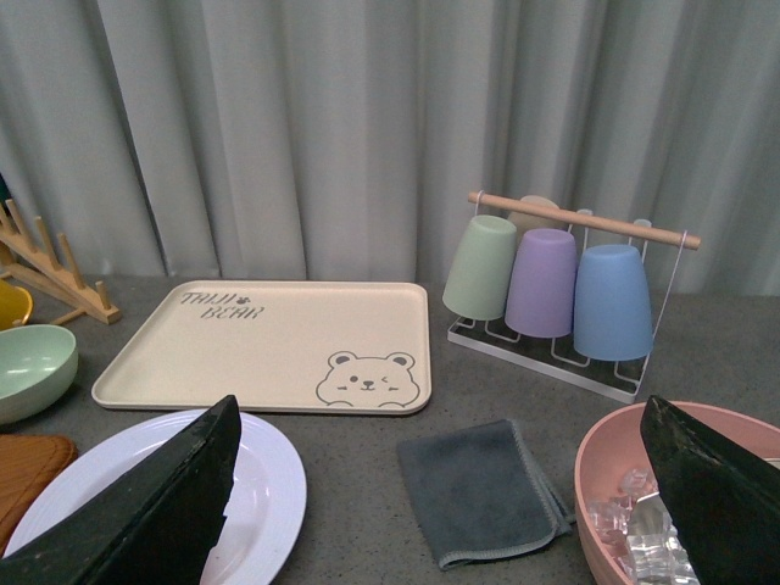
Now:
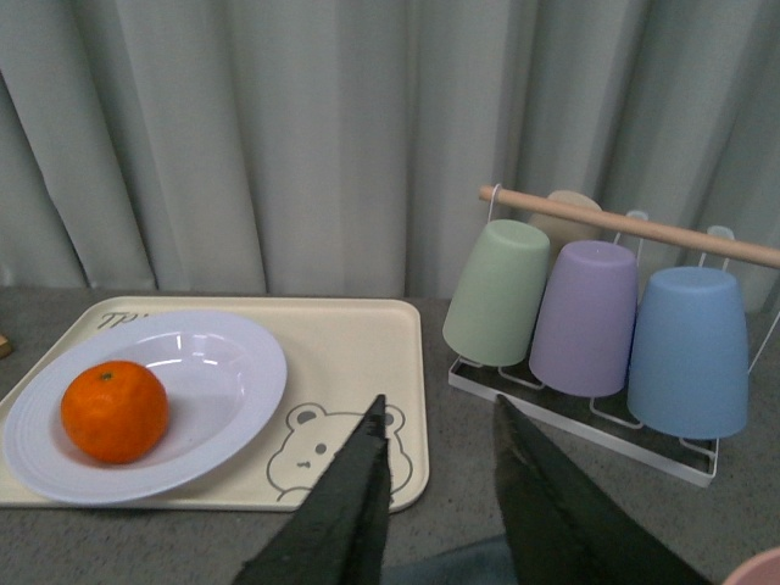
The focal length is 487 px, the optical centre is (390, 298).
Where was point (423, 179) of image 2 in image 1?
[429, 188]
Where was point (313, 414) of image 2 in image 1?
[348, 358]
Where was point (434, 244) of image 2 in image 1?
[438, 239]
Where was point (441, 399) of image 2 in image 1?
[442, 350]
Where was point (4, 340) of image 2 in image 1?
[116, 309]
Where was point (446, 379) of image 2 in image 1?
[446, 337]
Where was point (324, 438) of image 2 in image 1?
[356, 372]
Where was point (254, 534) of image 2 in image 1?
[309, 428]
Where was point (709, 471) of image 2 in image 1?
[633, 392]
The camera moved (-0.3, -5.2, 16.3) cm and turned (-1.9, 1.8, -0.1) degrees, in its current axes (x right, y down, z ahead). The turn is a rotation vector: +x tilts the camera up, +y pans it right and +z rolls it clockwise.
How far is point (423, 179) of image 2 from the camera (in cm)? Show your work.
Same point in image 1: (429, 188)
Lens distortion: small
Without the rotation = (429, 188) rotated by (1.9, -1.8, 0.1) degrees = (414, 171)
Disparity in x = 414 - 423 = -9 px, too small to triangulate
Depth by eye ~ 55.7 cm
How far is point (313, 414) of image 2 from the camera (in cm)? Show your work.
Same point in image 1: (348, 358)
Lens distortion: small
Without the rotation = (348, 358) rotated by (1.9, -1.8, 0.1) degrees = (333, 342)
Disparity in y = 342 - 414 = -72 px
Pixels from centre = 342 - 298 = 44 px
Depth = (focal length * move down - pixels from centre * move ahead) / disparity = (487 * (-5.2) - 44 * 16.3) / (-72) = (-2532.4 - 717.2) / (-72) = -3249.6 / (-72) = 45.1 cm
